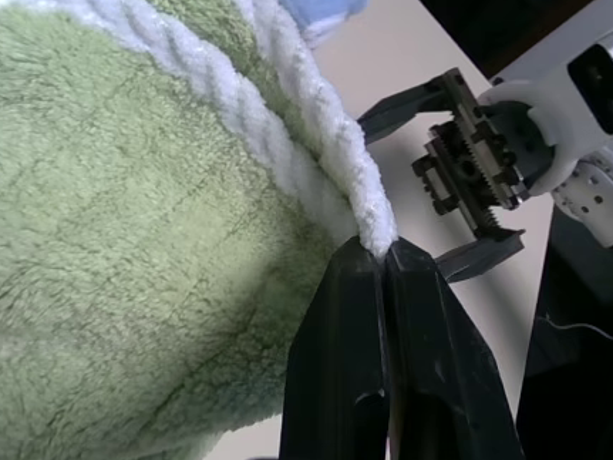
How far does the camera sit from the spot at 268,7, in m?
Somewhere near 0.144 m.
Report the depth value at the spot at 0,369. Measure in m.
0.116 m.
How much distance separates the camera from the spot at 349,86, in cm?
48.3 cm, roughly.
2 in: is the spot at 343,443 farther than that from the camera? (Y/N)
Y
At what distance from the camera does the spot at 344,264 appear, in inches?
Maybe 4.1 in.
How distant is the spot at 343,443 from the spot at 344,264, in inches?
Looks like 1.5 in.
